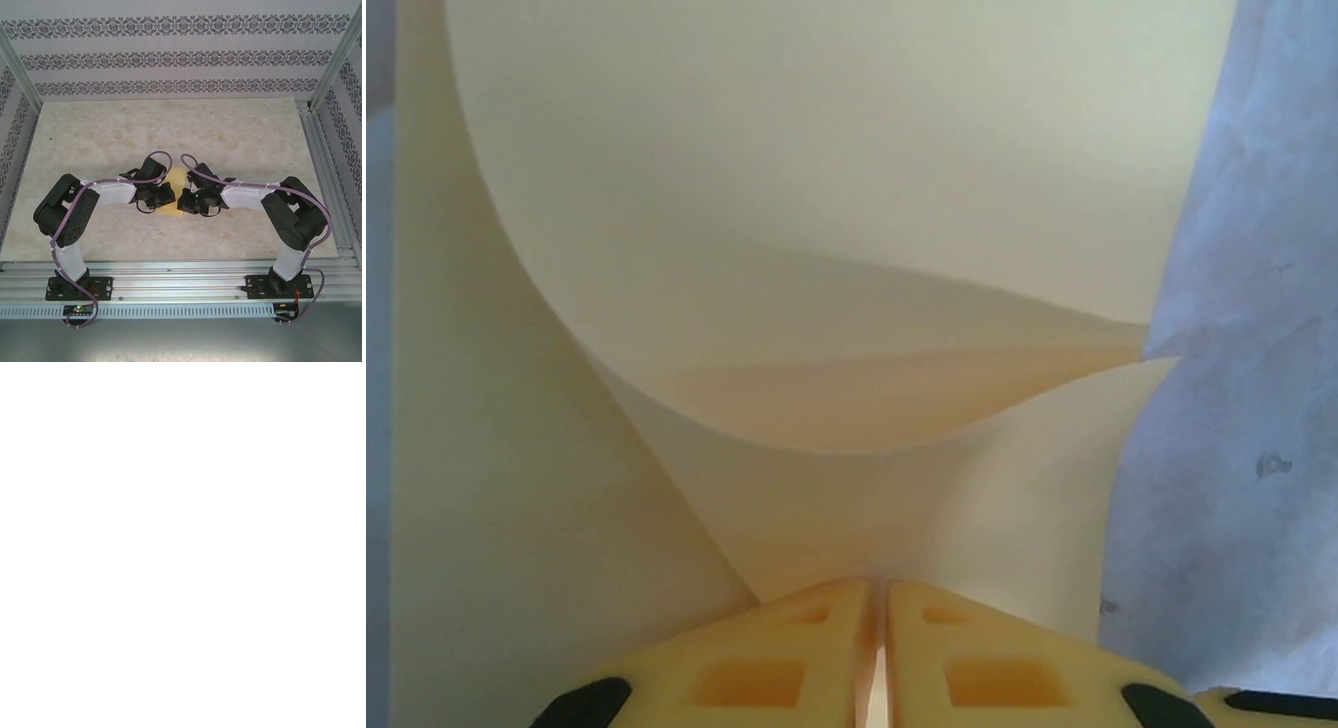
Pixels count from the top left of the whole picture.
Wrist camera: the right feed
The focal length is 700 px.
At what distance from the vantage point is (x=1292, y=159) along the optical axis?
116 mm

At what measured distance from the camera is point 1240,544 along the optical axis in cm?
14.3

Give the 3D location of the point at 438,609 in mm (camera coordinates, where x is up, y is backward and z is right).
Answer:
(-23, -67, -39)

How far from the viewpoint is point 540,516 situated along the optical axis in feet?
0.225

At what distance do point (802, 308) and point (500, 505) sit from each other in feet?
0.116

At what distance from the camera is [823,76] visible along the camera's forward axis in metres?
0.070

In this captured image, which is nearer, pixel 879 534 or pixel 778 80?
pixel 778 80

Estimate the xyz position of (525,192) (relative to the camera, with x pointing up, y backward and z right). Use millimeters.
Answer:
(15, -60, -28)

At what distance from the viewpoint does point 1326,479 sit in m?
0.157

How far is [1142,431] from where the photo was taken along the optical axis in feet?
0.378

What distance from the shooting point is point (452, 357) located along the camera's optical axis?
0.201 feet

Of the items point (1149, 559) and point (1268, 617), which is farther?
point (1268, 617)

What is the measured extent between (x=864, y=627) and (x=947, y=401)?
30 millimetres

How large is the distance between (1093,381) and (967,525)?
0.029 meters

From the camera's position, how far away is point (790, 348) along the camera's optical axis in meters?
0.077

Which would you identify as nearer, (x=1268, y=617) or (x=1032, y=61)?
(x=1032, y=61)

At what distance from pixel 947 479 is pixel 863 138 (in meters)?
0.046
